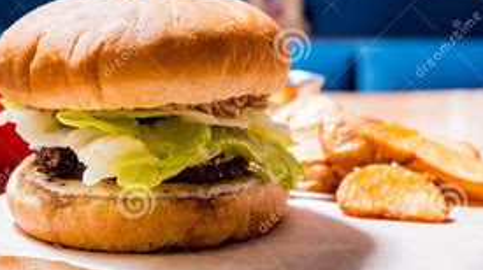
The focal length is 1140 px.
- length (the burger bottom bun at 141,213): 10.4 cm.
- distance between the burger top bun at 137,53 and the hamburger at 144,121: 4.1 cm.
